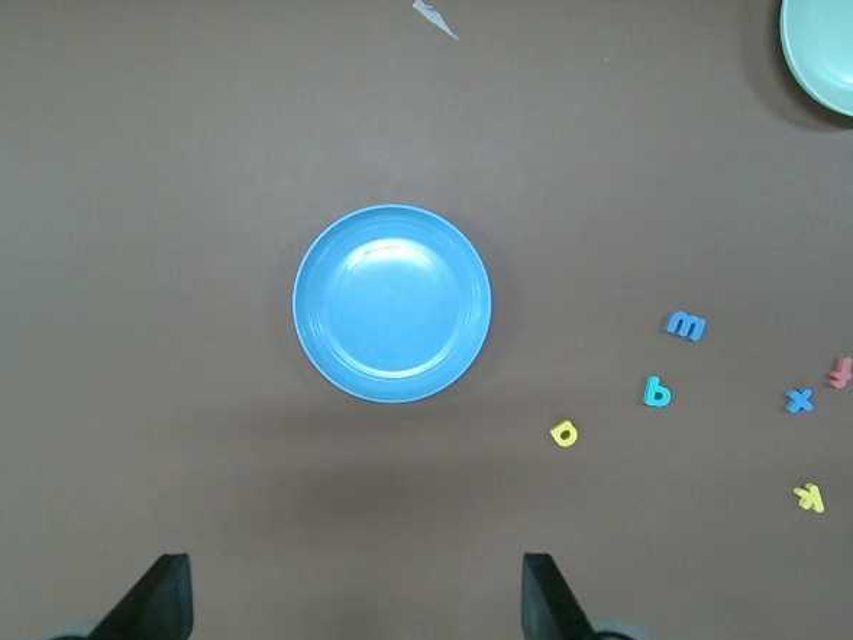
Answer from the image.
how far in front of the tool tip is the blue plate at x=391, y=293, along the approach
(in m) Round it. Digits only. 0.42
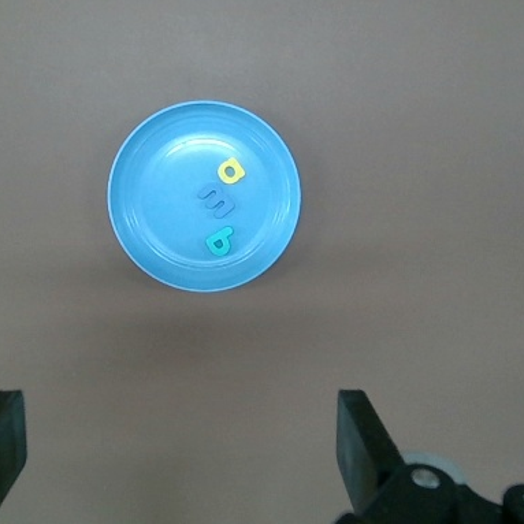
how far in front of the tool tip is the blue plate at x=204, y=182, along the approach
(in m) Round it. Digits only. 0.40
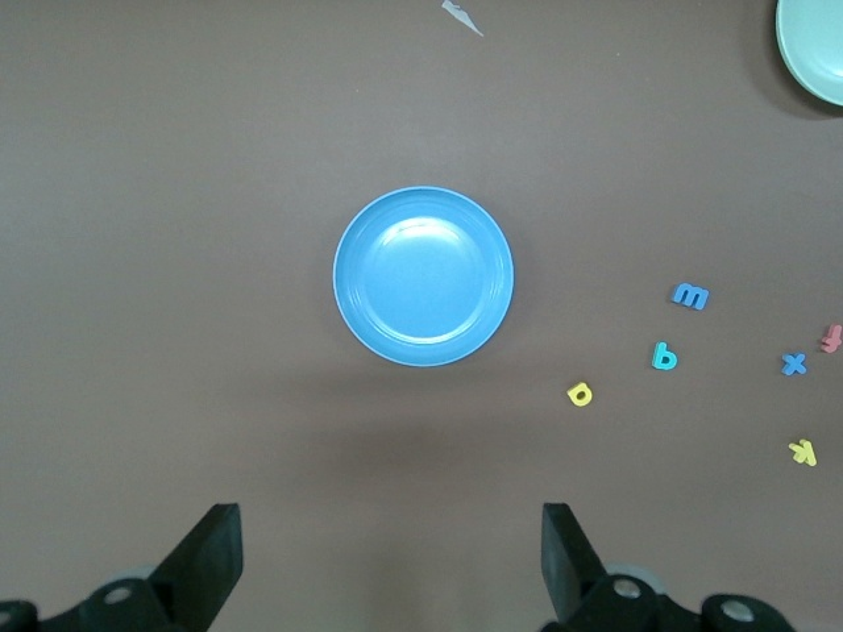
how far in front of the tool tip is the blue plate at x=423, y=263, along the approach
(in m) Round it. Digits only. 0.42
